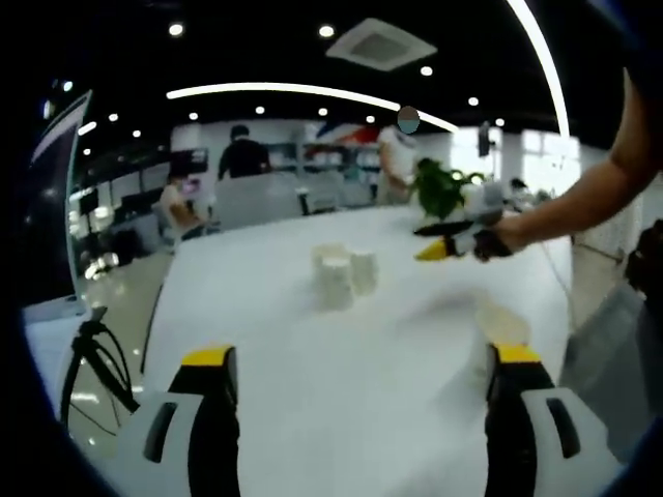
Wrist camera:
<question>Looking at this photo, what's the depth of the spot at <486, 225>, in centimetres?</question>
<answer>33.1 centimetres</answer>
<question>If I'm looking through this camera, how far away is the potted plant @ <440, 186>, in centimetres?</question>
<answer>78.4 centimetres</answer>
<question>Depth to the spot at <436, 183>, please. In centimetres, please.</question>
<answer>80.0 centimetres</answer>
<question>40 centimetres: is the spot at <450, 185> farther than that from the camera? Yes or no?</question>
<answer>yes</answer>
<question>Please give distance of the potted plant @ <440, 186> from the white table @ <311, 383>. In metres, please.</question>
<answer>0.795 metres</answer>
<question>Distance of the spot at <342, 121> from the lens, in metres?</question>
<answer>5.221 metres</answer>
